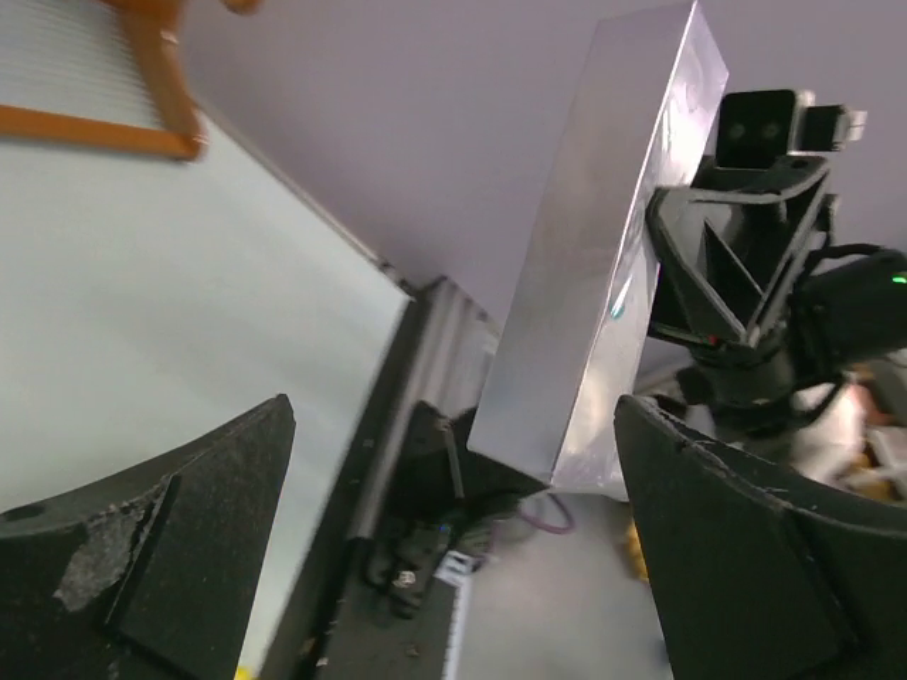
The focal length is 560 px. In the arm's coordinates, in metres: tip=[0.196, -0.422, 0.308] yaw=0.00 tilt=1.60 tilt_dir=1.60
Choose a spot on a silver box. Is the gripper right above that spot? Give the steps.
Silver box: at (649, 91)
Going straight down, the gripper lands at: (75, 627)
Gap right in the picture ~ 0.018 m
Gap up in the picture ~ 0.101 m
Picture right, in the arm's axes = (cos(yaw), sin(yaw)) = (cos(0.00), sin(0.00)) = (1.000, 0.000)
Picture up, in the arm's axes = (-sin(yaw), cos(yaw)) = (0.000, 1.000)
Move = gap right * picture right + gap up * picture up = 0.018 * (1.000, 0.000) + 0.101 * (0.000, 1.000) = (0.018, 0.101) m
Target = tip + move = (0.196, -0.422) + (0.018, 0.101) = (0.214, -0.321) m
Length of the move = sqrt(0.018**2 + 0.101**2) = 0.103 m
Lined up (within 0.02 m)? 0.103 >= 0.02, so no
